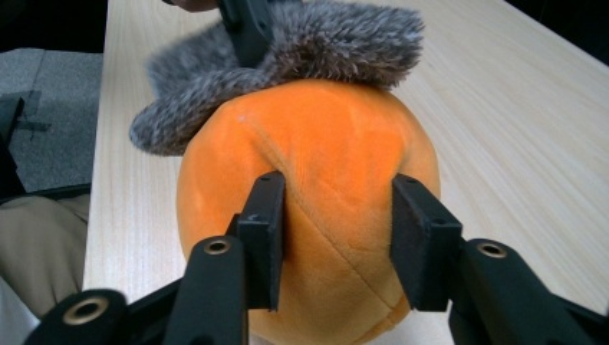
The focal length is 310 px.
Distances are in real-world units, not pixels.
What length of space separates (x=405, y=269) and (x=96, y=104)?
1.41 m

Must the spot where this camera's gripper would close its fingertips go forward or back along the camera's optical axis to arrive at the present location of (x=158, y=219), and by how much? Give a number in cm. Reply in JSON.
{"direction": "forward", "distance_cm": 9.1}

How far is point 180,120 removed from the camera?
0.420 ft

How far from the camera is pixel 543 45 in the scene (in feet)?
1.43

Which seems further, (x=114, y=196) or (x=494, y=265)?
(x=114, y=196)

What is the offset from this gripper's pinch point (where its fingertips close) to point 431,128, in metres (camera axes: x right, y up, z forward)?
(0.110, 0.048, 0.179)

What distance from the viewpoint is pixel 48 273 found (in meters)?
0.25

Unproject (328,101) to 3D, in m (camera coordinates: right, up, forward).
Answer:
(0.007, 0.022, 0.096)

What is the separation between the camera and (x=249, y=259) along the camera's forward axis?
0.07 meters

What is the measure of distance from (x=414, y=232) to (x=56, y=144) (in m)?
1.32

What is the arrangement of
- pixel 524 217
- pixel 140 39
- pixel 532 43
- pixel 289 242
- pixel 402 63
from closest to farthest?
pixel 289 242 < pixel 402 63 < pixel 524 217 < pixel 140 39 < pixel 532 43

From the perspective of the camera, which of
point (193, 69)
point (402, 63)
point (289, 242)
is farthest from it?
point (193, 69)

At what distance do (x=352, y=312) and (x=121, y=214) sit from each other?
174mm

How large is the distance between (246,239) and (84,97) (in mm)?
1455

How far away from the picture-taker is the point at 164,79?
141mm

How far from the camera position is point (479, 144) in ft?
0.93

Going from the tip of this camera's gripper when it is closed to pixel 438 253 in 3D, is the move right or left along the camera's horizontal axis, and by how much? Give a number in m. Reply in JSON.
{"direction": "right", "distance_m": 0.021}

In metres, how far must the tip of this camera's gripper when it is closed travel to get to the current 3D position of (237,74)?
0.06

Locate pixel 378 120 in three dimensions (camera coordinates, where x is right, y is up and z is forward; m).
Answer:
(0.023, 0.016, 0.097)

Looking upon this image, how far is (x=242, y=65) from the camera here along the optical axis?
13.2cm

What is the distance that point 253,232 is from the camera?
0.07 meters

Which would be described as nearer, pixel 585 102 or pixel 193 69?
pixel 193 69

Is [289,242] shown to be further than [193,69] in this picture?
No

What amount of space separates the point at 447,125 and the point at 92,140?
118.1cm

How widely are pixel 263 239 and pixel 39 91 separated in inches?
61.35

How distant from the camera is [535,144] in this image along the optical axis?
0.962 ft

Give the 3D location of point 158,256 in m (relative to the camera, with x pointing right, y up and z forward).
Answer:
(-0.088, -0.051, 0.187)
